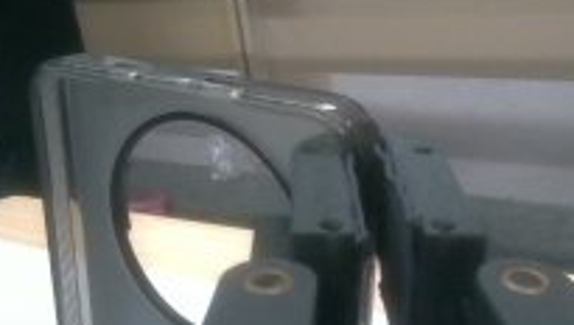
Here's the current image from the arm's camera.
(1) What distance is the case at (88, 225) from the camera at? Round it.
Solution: 7 inches
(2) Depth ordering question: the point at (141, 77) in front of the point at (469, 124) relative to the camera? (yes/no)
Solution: yes
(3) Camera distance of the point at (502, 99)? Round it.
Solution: 88 inches
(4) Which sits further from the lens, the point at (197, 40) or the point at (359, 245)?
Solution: the point at (197, 40)
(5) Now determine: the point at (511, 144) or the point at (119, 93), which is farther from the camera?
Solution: the point at (511, 144)
